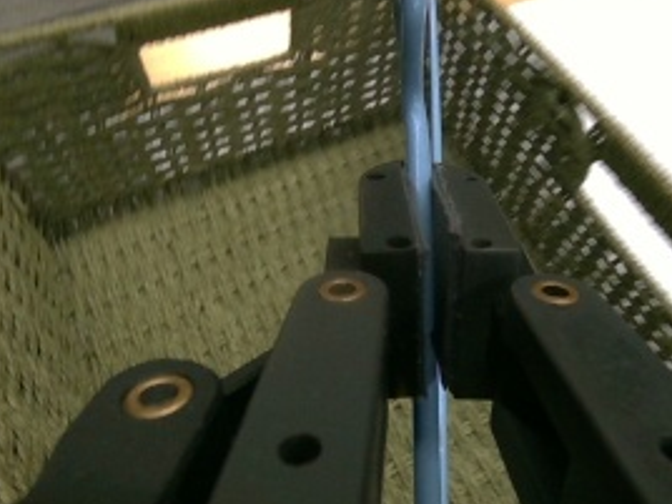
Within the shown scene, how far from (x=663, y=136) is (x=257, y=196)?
0.290 meters

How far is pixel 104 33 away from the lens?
268 millimetres

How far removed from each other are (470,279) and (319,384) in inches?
1.38

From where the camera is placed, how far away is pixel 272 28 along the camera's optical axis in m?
0.424

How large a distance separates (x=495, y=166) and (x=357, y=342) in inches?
11.03

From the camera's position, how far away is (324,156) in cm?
35.8

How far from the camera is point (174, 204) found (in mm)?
337

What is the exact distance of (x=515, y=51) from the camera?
10.62 inches

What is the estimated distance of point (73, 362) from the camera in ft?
0.909

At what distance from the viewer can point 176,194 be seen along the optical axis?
0.341 meters

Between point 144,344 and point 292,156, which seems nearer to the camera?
point 144,344

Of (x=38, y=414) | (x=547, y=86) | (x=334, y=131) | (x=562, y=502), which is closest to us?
(x=562, y=502)

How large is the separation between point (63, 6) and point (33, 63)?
1.318m

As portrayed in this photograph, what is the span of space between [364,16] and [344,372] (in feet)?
0.980

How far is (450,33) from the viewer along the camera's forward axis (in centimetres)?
31.7

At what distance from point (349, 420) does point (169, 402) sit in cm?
2.3

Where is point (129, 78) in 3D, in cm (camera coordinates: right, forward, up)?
(-10.5, 28.9, 8.8)

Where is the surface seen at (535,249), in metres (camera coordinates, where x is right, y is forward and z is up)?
(0.120, 0.318, 0.002)

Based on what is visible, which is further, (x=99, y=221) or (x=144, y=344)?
(x=99, y=221)

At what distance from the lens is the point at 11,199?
292 mm

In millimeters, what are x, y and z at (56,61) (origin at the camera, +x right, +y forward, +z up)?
(-130, 269, 90)

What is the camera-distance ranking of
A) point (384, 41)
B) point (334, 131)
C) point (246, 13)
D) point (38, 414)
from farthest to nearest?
point (334, 131)
point (384, 41)
point (246, 13)
point (38, 414)
